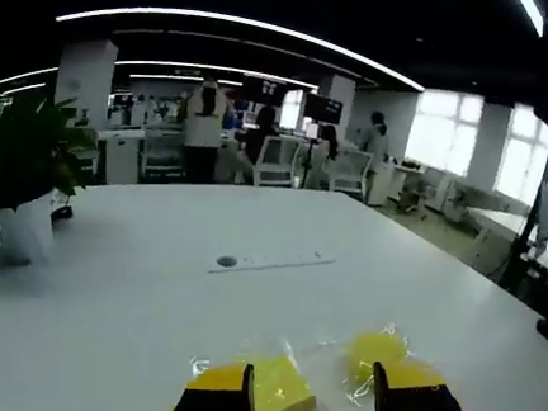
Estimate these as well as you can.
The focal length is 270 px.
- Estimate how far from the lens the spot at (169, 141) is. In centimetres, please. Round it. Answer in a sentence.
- The z-distance from the camera to the spot at (169, 141) is 289 centimetres.
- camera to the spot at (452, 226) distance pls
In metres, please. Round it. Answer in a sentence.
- In this image, the depth of the spot at (452, 226) is roughly 3.90 metres.
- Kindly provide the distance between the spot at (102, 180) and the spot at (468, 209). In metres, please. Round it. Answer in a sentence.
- The real-world distance between the spot at (102, 180) and the spot at (468, 209) is approximately 3.69 metres.
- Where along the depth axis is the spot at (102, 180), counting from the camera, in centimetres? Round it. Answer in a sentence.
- Looking through the camera, the spot at (102, 180) is about 261 centimetres away.
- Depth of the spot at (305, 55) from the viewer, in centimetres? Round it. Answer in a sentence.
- The estimated depth of the spot at (305, 55) from the camera is 533 centimetres.
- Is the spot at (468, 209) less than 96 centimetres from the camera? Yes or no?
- no
